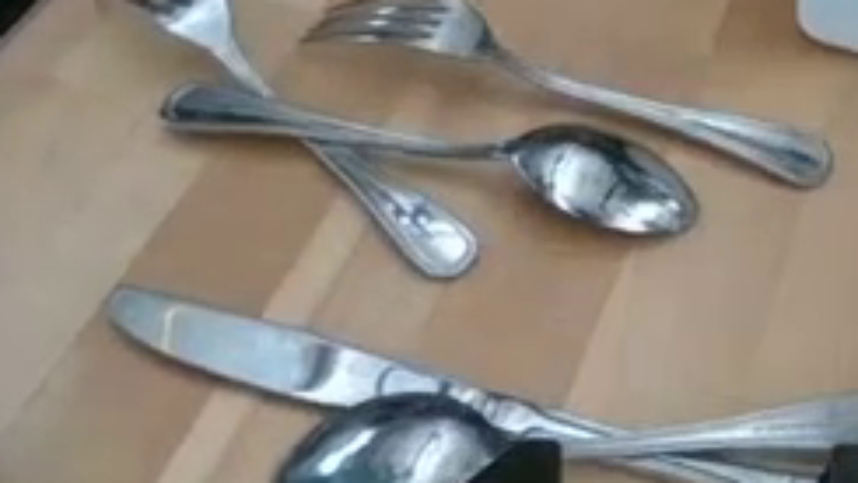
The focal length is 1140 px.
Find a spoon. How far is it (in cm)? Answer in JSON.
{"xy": [593, 173], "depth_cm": 36.3}
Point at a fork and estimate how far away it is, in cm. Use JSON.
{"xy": [429, 22], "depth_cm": 39.0}
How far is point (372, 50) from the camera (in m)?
0.406
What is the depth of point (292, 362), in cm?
32.4
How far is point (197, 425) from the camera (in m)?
0.315
